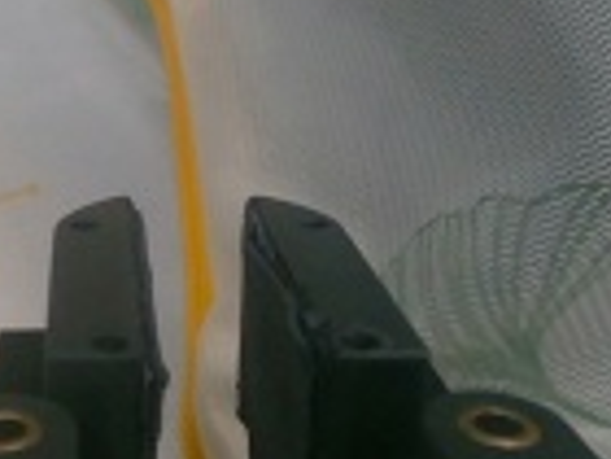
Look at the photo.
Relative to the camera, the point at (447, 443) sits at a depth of 7.1 centimeters.
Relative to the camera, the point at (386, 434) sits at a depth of 7.9 centimeters.
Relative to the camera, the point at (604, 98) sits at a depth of 13.7 centimeters.
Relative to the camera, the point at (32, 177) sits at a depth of 19.5 centimeters.
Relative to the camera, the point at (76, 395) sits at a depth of 7.2 centimeters.
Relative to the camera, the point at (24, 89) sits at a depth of 20.6 centimeters.
